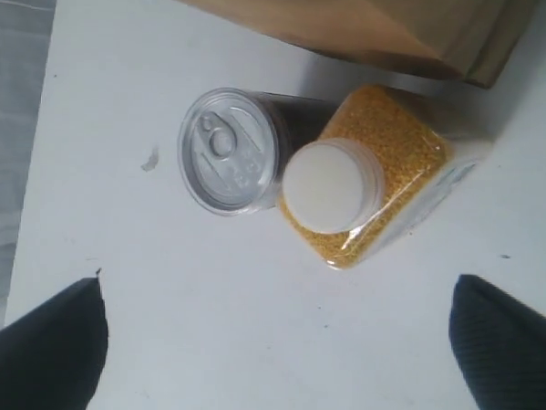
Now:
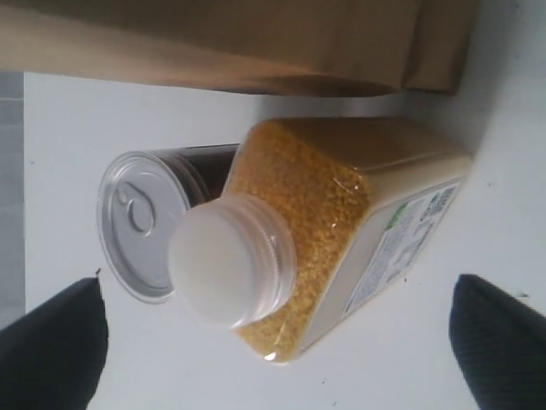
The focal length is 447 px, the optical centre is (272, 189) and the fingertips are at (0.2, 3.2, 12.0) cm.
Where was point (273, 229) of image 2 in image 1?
[375, 168]
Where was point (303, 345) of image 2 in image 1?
[361, 258]
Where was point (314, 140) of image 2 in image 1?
[408, 106]
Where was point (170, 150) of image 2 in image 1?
[254, 92]
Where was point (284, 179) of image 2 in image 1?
[380, 132]
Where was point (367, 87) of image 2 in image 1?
[445, 71]
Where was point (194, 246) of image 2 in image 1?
[312, 170]
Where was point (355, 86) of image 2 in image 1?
[435, 69]
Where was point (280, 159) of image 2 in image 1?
[379, 116]
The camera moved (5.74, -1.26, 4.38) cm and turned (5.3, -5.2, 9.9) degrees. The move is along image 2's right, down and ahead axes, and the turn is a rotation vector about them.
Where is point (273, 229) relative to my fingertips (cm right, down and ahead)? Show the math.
Match in image 1: (375, 168)
Lens distortion: small
With the camera's turn undone = (375, 168) rotated by (-5.3, 5.2, -9.9) degrees = (417, 188)
Parallax in x = 417 - 273 = 144 px
Pixels from centre = 417 - 272 = 145 px
Depth = (focal length * move right - pixels from centre * move ahead) / parallax = (447 * 5.74 - 145 * 4.38) / 144 = (2565.78 - 635.1) / 144 = 1930.68 / 144 = 13.4 cm
Right of the camera = (x - centre x) * depth / focal length = (273 - 272) * 13.4 / 447 = 0.0 cm
Down from the camera = (y - centre y) * depth / focal length = (229 - 189) * 13.4 / 447 = 1.2 cm
Offset = (right, down, depth) - fingertips = (0.0, 1.2, 13.4) - (0.2, 3.2, 12.0) = (-0.2, -2.0, 1.4) cm
Is that point where the fingertips would close? no
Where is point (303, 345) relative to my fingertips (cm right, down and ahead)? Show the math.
Match in image 1: (361, 258)
Lens distortion: small
With the camera's turn undone = (361, 258) rotated by (-5.3, 5.2, -9.9) degrees = (421, 282)
Parallax in x = 421 - 303 = 118 px
Pixels from centre = 421 - 272 = 149 px
Depth = (focal length * move right - pixels from centre * move ahead) / parallax = (447 * 5.74 - 149 * 4.38) / 118 = (2565.78 - 652.62) / 118 = 1913.16 / 118 = 16.2 cm
Right of the camera = (x - centre x) * depth / focal length = (303 - 272) * 16.2 / 447 = 1.1 cm
Down from the camera = (y - centre y) * depth / focal length = (345 - 189) * 16.2 / 447 = 5.7 cm
Offset = (right, down, depth) - fingertips = (1.1, 5.7, 16.2) - (0.2, 3.2, 12.0) = (0.9, 2.5, 4.2) cm
Is that point where the fingertips would close? no
